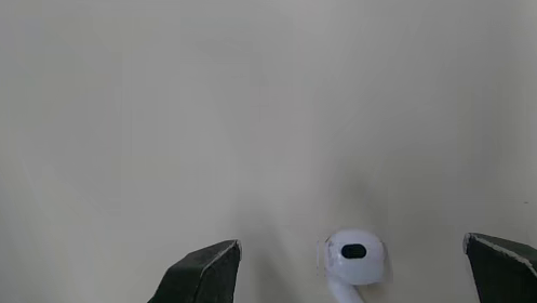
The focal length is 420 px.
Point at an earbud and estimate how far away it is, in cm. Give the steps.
Position in the image: (353, 251)
Edge pixels: (327, 282), (378, 282)
Span in pixels = 378 − 327 = 51 px
Real span ≈ 1.4 cm
Distance = focal length × real span ÷ span in pixels = 420 × 1.4 ÷ 51 = 11.5 cm
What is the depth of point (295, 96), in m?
0.110
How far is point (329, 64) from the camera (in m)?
0.108
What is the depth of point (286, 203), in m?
0.115
